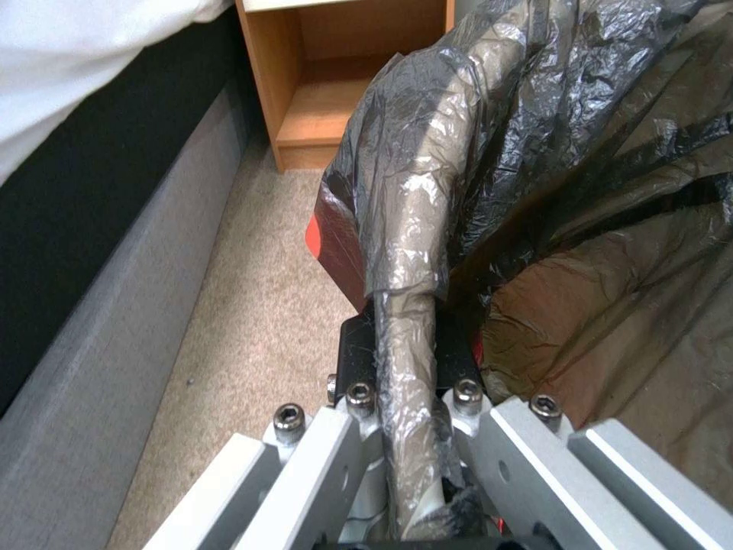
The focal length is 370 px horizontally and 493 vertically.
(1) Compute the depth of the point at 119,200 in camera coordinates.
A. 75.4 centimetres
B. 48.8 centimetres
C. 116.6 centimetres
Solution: B
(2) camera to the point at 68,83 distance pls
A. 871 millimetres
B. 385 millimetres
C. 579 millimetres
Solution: B
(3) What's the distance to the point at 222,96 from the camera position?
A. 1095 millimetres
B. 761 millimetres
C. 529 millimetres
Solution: B
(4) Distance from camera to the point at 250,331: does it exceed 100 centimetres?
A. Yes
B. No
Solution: B
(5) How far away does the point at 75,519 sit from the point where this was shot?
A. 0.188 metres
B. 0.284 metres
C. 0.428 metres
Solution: C
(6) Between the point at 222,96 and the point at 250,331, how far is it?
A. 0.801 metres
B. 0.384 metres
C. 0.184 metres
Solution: B
